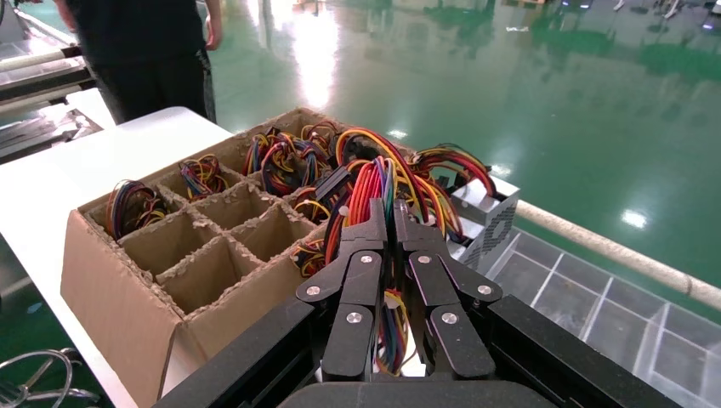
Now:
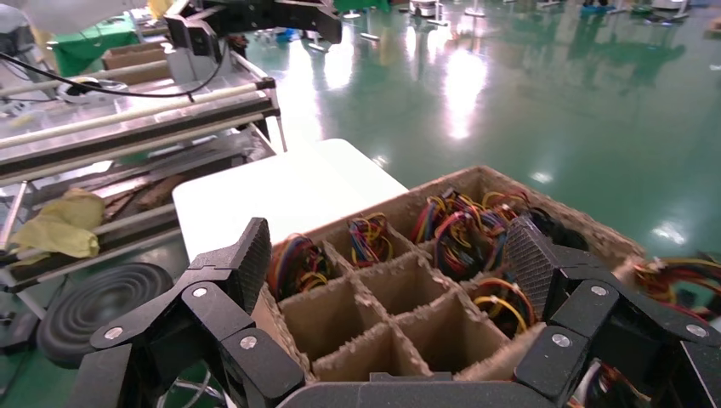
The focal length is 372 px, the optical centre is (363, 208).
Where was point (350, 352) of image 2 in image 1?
[190, 261]
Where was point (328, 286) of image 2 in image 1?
[166, 219]
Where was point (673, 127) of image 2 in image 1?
[486, 78]
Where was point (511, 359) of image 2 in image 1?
[314, 235]
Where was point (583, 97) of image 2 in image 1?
[418, 56]
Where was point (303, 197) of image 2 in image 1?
[147, 166]
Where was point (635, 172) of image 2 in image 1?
[461, 118]
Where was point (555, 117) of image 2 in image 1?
[397, 76]
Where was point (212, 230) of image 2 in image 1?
[42, 213]
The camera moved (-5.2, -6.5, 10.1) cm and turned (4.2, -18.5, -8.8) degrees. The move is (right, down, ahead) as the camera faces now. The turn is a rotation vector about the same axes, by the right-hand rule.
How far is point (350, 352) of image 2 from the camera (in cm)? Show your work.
Same point in image 1: (190, 261)
Lens distortion: small
Corrected for the turn = (190, 261) rotated by (-4.2, 18.5, 8.8) degrees = (312, 267)
Shift in y = 267 - 352 = -85 px
Pixels from centre = 267 - 208 = 59 px
Depth = (focal length * move down - pixels from centre * move ahead) / shift = (372 * (-6.5) - 59 * 10.1) / (-85) = (-2418 - 595.9) / (-85) = -3013.9 / (-85) = 35.5 cm
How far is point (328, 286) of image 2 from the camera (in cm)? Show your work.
Same point in image 1: (166, 219)
Lens distortion: small
Corrected for the turn = (166, 219) rotated by (-4.2, 18.5, 8.8) degrees = (299, 225)
Shift in y = 225 - 286 = -61 px
Pixels from centre = 225 - 208 = 17 px
Depth = (focal length * move down - pixels from centre * move ahead) / shift = (372 * (-6.5) - 17 * 10.1) / (-61) = (-2418 - 171.7) / (-61) = -2589.7 / (-61) = 42.5 cm
